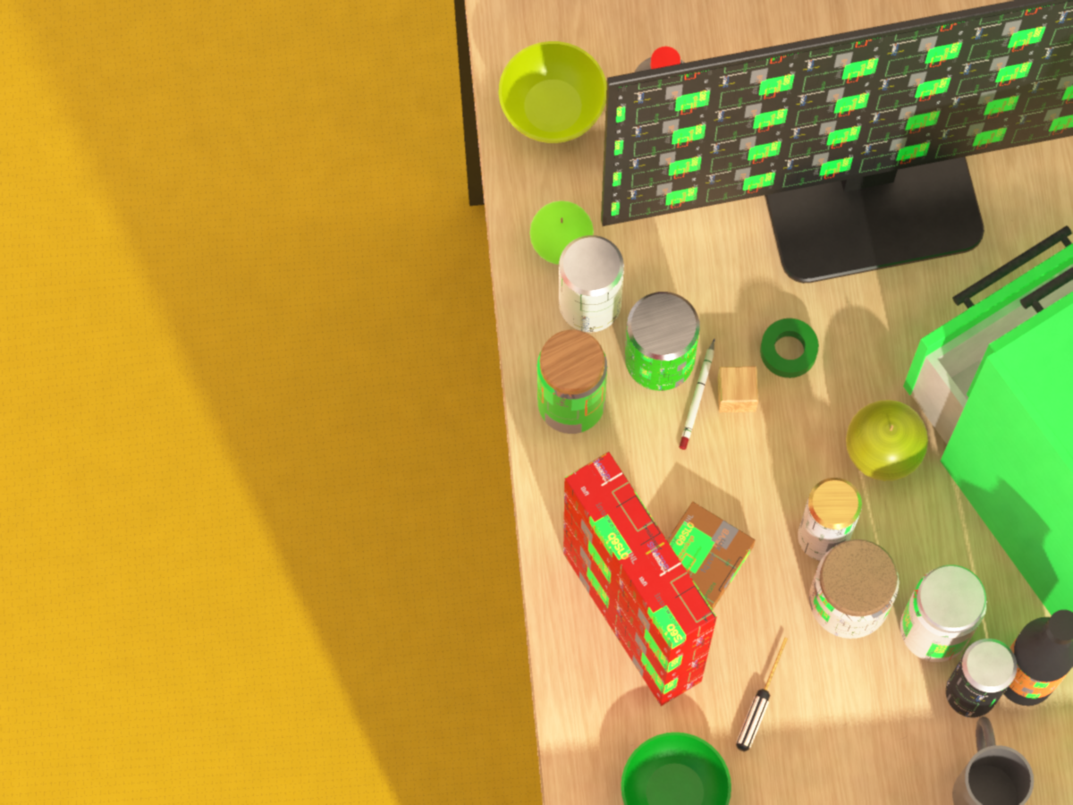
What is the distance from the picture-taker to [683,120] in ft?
9.123

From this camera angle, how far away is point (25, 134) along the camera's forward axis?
4.058m

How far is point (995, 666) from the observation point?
2805 mm

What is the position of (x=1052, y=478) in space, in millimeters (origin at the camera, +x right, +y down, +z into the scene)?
(483, 71, 2707)

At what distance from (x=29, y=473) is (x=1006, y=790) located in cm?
156.2

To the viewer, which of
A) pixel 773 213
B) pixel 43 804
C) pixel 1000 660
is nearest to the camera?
pixel 1000 660

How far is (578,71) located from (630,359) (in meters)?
0.345

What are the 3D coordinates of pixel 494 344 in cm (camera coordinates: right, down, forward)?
(-5.7, -7.9, 396.1)

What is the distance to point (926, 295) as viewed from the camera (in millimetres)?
3062

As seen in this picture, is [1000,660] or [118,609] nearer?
[1000,660]

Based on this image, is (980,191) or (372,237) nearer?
(980,191)

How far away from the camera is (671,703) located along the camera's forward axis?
293.1cm

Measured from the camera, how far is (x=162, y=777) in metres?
3.783

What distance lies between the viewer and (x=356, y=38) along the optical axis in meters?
4.100

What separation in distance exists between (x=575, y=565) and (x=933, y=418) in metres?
0.403

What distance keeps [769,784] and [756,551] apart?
0.242 metres

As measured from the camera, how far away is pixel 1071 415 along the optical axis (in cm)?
266.4
